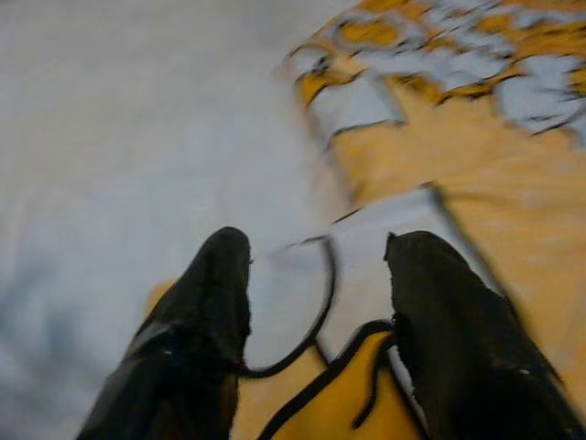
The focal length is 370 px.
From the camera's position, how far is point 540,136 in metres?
0.313

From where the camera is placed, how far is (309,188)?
0.299 m

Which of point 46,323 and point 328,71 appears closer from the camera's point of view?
point 46,323

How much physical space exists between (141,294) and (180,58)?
37.9cm

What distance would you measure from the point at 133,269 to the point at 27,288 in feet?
0.227

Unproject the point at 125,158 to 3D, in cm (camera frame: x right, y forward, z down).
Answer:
(-15.3, 33.7, -5.3)

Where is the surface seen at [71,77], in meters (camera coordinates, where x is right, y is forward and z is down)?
(-0.277, 0.458, -0.174)

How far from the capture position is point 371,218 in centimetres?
18.4

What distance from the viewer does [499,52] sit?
0.436 metres

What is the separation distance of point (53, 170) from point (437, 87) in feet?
1.236

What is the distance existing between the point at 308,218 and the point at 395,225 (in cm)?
10.6

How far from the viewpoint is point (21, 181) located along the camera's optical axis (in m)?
0.316

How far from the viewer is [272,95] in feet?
1.336

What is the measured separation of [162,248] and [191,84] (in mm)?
257

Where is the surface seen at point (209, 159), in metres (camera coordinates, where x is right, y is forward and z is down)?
(-0.075, 0.330, -0.051)

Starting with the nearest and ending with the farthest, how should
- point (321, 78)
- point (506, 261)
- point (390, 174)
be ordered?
point (506, 261)
point (390, 174)
point (321, 78)

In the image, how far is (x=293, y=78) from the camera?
0.432 meters

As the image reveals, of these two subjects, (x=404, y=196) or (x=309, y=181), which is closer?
(x=404, y=196)

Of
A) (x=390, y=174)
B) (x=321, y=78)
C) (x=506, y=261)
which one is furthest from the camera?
(x=321, y=78)

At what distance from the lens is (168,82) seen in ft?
1.463

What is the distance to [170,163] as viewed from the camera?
32.8cm

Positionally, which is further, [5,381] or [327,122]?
[327,122]

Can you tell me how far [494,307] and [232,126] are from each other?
1.093 feet
